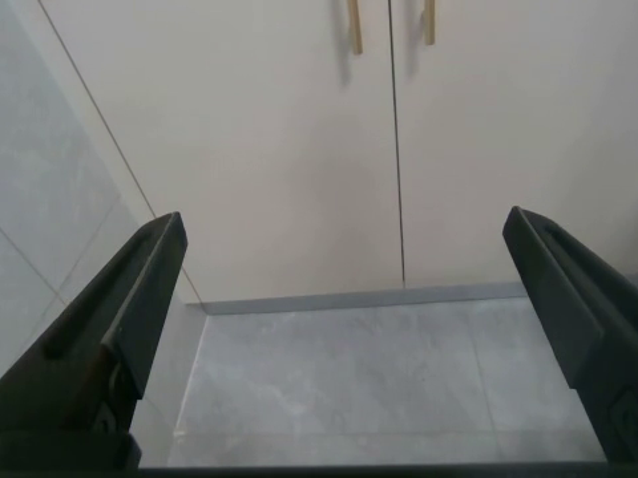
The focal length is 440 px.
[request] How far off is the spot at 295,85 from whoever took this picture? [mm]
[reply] I'd estimate 551 millimeters.
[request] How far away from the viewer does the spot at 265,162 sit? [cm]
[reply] The spot at 265,162 sits about 63.1 centimeters away.
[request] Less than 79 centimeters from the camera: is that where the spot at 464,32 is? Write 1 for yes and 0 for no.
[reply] 1
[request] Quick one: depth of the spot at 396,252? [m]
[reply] About 0.747 meters from the camera.
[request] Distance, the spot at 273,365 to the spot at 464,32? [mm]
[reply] They're about 664 millimeters apart.
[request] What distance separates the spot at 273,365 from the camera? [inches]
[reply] The spot at 273,365 sits about 33.6 inches away.
